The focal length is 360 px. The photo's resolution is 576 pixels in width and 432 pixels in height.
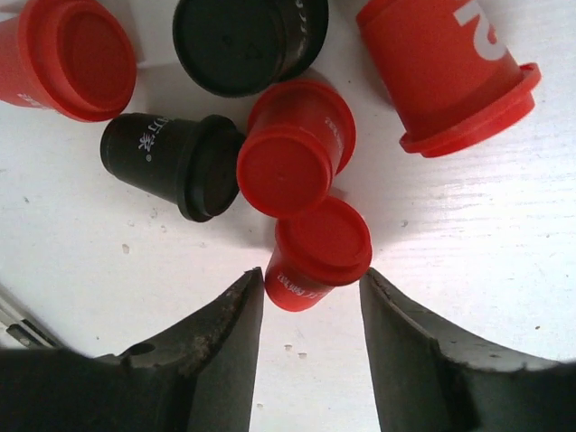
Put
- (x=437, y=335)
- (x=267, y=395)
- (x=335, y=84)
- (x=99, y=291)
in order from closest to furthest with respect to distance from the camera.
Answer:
(x=437, y=335), (x=335, y=84), (x=99, y=291), (x=267, y=395)

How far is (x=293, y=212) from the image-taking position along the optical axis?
9.6 cm

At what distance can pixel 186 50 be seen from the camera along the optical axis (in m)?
0.078

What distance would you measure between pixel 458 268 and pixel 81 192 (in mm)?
169

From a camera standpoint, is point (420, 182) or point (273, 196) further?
point (420, 182)

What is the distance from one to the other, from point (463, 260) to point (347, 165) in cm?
6.3

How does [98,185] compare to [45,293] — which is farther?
[45,293]

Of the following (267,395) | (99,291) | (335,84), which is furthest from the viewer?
(267,395)

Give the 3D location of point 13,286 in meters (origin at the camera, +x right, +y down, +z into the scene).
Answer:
(-0.167, 0.042, 0.213)

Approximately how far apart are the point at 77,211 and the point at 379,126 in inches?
5.64

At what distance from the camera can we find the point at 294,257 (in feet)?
0.385

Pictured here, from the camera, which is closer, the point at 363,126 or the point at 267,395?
the point at 363,126

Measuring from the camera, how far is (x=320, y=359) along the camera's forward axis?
0.197 meters

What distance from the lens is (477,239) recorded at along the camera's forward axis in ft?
0.450

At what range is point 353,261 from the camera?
120 millimetres

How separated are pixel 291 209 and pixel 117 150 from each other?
2.49 inches

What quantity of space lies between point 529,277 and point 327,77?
0.114 meters

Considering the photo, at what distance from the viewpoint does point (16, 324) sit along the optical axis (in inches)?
8.62

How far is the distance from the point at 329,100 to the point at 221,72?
0.135 ft

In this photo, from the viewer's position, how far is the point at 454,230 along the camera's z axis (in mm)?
137

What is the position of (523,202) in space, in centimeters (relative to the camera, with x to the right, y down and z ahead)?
(8.4, -0.5, 12.5)

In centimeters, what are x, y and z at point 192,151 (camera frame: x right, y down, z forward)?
(-2.9, -1.9, 10.6)

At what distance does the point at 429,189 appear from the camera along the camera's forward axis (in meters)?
0.129
